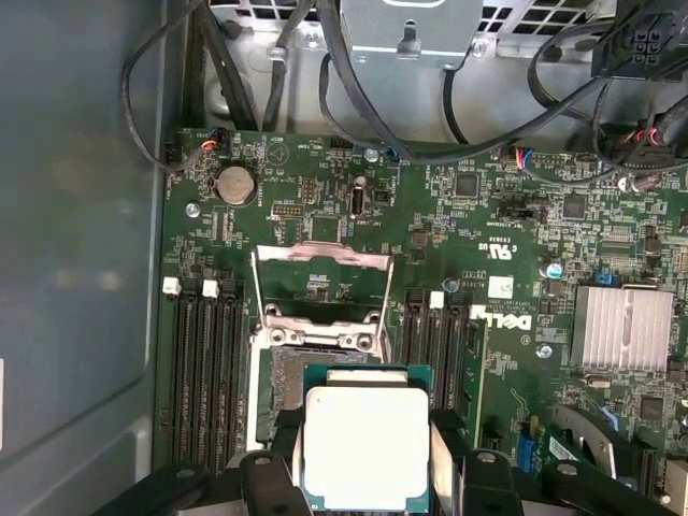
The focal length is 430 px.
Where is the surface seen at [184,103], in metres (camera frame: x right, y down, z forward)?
(-0.091, -0.091, 0.242)

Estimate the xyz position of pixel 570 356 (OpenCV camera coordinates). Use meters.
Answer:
(0.124, 0.051, 0.231)

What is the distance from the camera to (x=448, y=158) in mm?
220

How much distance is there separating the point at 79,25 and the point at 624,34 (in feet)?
0.67

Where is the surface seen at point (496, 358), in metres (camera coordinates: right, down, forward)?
(0.083, 0.052, 0.232)

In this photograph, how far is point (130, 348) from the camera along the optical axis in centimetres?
21.3

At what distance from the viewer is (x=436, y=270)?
0.757 ft

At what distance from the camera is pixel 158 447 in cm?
23.8

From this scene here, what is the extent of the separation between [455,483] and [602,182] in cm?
19.2

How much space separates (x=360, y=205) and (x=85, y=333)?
138 mm

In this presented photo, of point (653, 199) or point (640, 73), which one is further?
point (653, 199)

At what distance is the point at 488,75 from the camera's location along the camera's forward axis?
0.786 ft

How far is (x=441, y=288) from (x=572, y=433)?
91 millimetres

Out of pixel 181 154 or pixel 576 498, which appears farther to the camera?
pixel 181 154

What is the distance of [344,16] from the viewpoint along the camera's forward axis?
0.475ft

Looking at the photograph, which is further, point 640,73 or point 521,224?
point 521,224

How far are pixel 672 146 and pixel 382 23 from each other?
0.584 feet

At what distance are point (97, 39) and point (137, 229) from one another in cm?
8.5

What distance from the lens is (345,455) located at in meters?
0.14

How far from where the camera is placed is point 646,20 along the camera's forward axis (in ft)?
0.46

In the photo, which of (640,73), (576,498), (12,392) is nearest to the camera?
(576,498)

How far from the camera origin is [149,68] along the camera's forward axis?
0.21m

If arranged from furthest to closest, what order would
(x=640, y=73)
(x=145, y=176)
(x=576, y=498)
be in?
(x=145, y=176)
(x=640, y=73)
(x=576, y=498)
